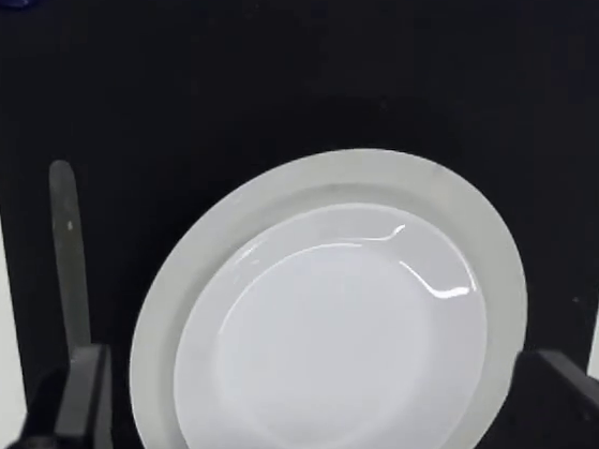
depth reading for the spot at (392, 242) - 43 cm
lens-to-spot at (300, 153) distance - 41 cm
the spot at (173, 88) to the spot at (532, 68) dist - 21 cm
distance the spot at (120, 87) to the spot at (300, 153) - 10 cm
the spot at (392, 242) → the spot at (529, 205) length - 10 cm
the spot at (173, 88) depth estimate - 37 cm
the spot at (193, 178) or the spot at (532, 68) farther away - The spot at (532, 68)
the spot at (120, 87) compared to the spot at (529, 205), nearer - The spot at (120, 87)
